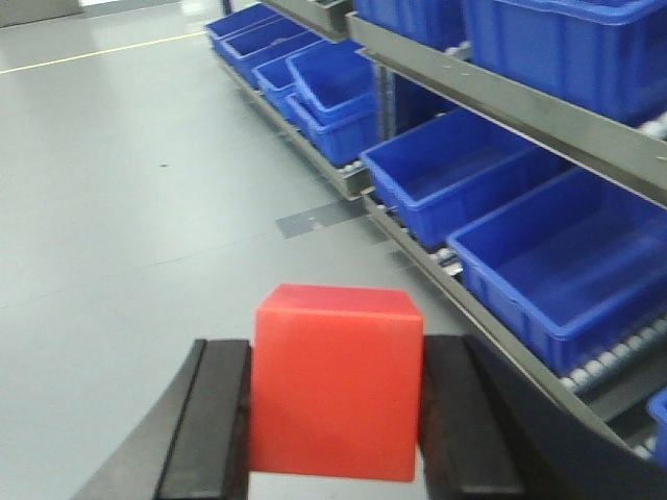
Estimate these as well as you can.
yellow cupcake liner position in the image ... Not in view.
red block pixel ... [338, 379]
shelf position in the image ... [490, 105]
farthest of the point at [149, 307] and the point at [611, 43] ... The point at [149, 307].
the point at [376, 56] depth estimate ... 4 ft.
